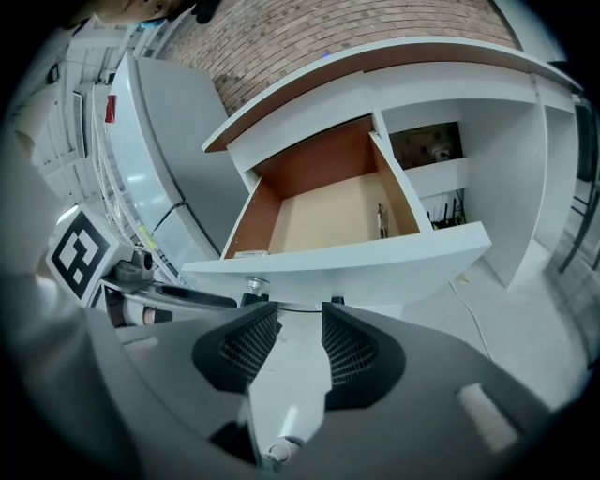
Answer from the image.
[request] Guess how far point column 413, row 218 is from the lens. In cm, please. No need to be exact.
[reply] 11 cm
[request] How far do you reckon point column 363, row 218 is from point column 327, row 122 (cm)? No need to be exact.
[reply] 19 cm
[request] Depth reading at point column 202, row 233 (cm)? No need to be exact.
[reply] 46 cm
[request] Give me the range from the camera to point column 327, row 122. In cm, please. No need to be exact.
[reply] 21 cm
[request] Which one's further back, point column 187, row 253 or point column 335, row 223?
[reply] point column 187, row 253
